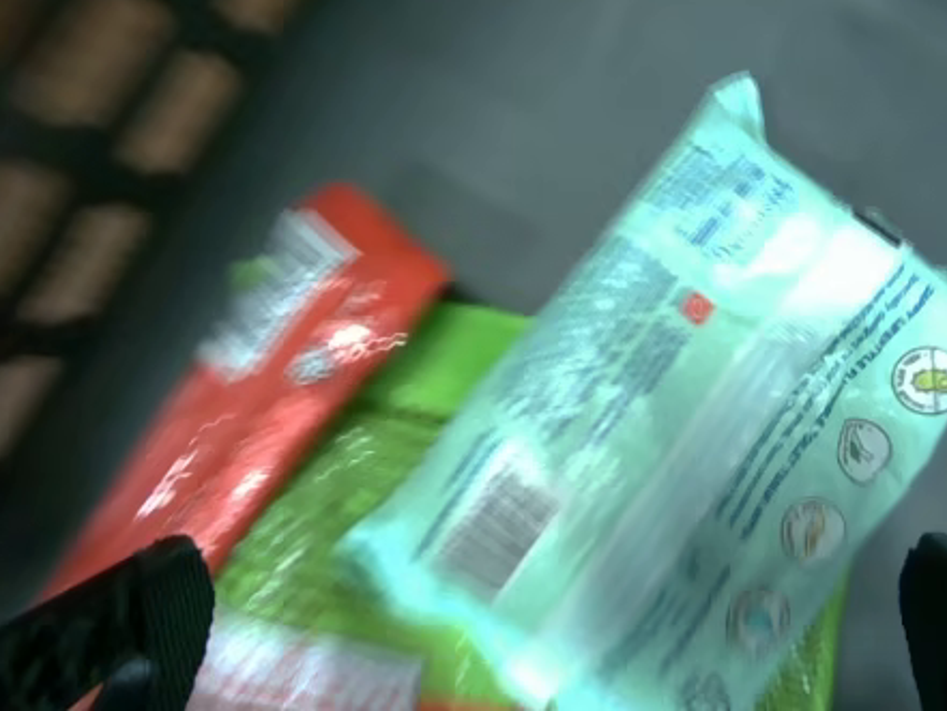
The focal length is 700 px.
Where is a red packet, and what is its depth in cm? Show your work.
Position in the image: (312, 327)
Opposite edges: (185, 379), (297, 461)
Size in pixels = √((297 − 185)² + (461 − 379)²) = 139 px
True size ≈ 2.8 cm
Depth = focal length × true size ÷ size in pixels = 700 × 2.8 ÷ 139 = 14.1 cm
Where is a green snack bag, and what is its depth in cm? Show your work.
Position in the image: (683, 445)
Opposite edges: (544, 312), (855, 549)
Size in pixels = √((855 − 544)² + (549 − 312)²) = 391 px
True size ≈ 7.7 cm
Depth = focal length × true size ÷ size in pixels = 700 × 7.7 ÷ 391 = 13.8 cm
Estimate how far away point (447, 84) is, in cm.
16.9
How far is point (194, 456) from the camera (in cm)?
13.9
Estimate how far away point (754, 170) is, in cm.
14.1
